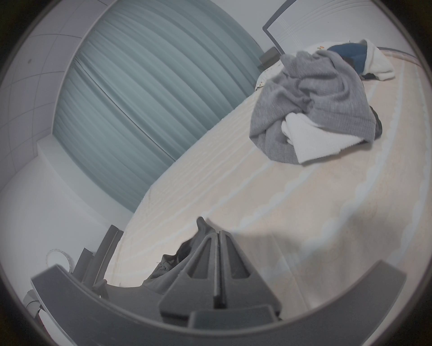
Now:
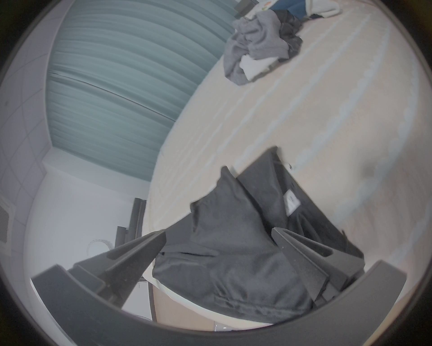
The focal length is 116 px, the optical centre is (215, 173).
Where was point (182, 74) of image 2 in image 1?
[194, 115]
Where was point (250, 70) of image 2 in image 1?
[306, 146]
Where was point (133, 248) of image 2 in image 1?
on the gripper
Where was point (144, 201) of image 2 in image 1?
[121, 231]
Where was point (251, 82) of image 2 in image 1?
[301, 165]
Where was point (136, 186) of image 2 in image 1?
[117, 212]
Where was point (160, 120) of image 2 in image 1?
[160, 155]
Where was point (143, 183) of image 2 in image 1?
[126, 211]
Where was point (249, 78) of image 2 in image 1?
[302, 159]
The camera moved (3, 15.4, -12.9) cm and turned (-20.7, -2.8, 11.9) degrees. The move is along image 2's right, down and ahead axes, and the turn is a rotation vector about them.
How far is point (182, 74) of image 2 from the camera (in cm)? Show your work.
Match in image 1: (194, 115)
Lens distortion: too large to triangulate
Estimated depth ≈ 107.7 cm
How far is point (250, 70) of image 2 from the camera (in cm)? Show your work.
Match in image 1: (306, 146)
Lens distortion: too large to triangulate
Estimated depth ≈ 23.2 cm
